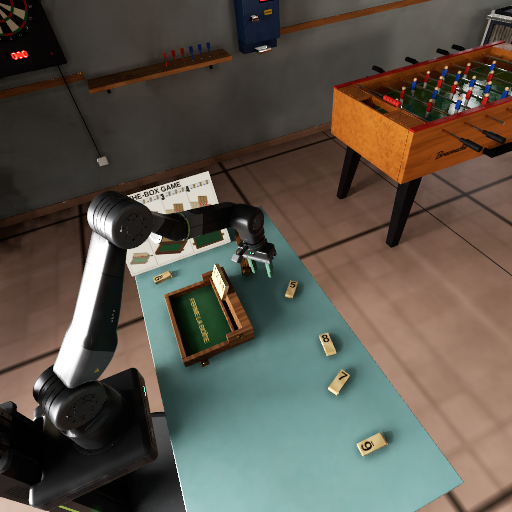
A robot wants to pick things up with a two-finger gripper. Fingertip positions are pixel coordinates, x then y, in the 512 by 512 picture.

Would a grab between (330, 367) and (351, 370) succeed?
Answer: No

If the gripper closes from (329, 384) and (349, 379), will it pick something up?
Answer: No

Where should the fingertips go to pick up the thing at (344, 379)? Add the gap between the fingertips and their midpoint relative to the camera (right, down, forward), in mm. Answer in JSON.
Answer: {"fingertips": [[330, 376], [348, 387]], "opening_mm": 56, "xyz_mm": [240, 362, 981]}

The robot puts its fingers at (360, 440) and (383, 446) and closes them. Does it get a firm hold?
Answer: No

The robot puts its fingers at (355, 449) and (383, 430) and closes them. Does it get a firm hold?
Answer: Yes

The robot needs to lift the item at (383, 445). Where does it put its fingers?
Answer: [[365, 432], [378, 455]]

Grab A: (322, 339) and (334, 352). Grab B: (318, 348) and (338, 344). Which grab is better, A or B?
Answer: B

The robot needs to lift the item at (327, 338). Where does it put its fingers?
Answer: [[319, 346], [336, 341]]

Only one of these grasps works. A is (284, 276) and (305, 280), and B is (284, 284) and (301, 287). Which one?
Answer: B

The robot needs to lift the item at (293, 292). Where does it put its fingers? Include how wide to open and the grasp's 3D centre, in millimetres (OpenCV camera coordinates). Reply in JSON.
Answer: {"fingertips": [[283, 287], [299, 290]], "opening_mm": 56, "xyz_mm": [128, 120, 1232]}

